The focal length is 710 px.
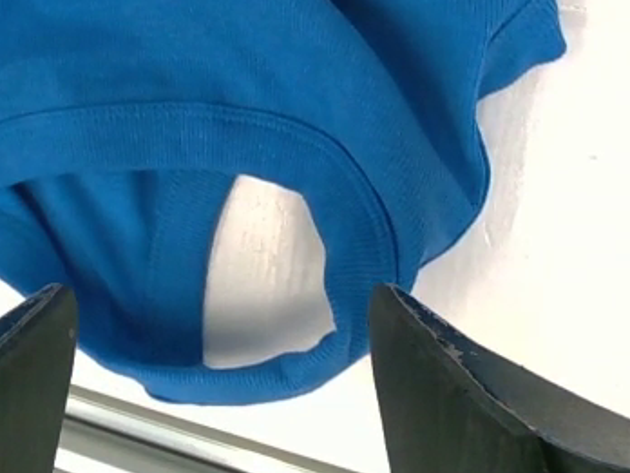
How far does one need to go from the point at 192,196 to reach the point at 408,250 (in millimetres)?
87

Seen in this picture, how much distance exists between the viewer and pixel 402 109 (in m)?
0.205

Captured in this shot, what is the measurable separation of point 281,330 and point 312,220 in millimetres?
44

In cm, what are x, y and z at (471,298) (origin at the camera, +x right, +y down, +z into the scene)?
(5.3, 2.1, 25.1)

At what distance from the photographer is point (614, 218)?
0.237 metres

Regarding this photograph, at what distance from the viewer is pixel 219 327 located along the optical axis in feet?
0.889

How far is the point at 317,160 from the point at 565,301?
94 mm

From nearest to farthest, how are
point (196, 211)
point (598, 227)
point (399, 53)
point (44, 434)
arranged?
point (44, 434) < point (399, 53) < point (598, 227) < point (196, 211)

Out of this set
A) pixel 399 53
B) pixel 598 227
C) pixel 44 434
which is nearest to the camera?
pixel 44 434

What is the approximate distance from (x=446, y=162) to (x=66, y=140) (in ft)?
0.436

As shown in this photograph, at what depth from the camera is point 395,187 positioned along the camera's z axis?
210mm

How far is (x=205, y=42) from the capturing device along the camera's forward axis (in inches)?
9.35

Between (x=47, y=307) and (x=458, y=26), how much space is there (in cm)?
14.1

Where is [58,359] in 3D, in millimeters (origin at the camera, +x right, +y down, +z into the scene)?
(-47, 23, 128)

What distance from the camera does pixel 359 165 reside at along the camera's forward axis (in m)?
0.218

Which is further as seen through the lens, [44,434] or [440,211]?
[440,211]

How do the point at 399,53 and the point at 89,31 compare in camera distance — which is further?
the point at 89,31

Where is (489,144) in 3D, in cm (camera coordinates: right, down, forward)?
(5.7, -3.1, 23.9)

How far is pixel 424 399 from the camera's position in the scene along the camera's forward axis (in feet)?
0.372

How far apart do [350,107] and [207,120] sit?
0.061m

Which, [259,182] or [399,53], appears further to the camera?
[259,182]

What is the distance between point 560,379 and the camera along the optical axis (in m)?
0.251

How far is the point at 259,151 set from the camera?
0.807ft
